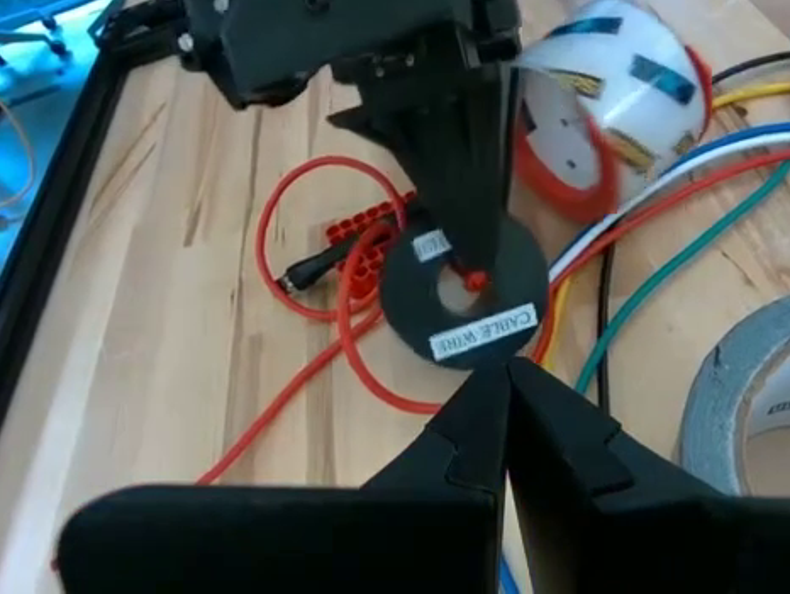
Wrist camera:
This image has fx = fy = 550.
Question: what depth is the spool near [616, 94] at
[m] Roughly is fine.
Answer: Approximately 0.22m.

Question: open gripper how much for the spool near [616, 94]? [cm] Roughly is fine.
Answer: Approximately 9cm.

